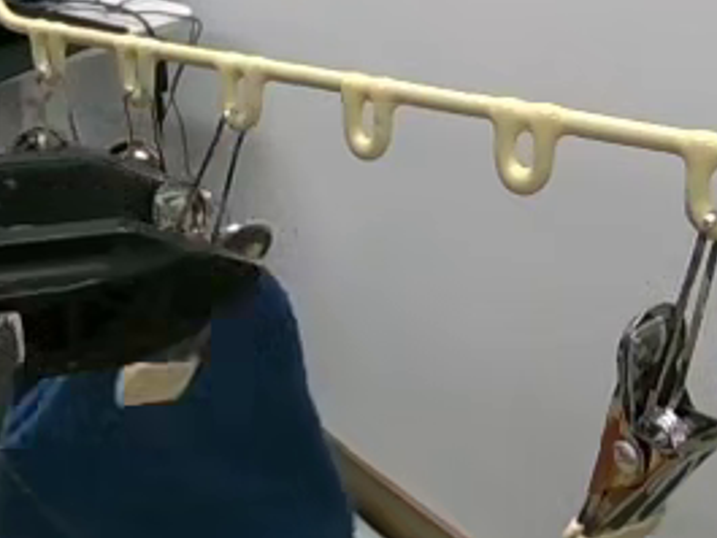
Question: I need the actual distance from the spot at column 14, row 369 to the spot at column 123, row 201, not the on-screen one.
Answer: 10 cm

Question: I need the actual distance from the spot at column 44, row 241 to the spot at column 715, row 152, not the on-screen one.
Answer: 11 cm

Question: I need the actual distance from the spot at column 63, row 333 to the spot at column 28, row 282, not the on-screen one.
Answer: 1 cm

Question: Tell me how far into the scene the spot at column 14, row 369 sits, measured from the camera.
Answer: 10 cm

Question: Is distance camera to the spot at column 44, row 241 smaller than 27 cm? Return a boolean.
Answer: True

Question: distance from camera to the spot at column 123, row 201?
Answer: 20 cm

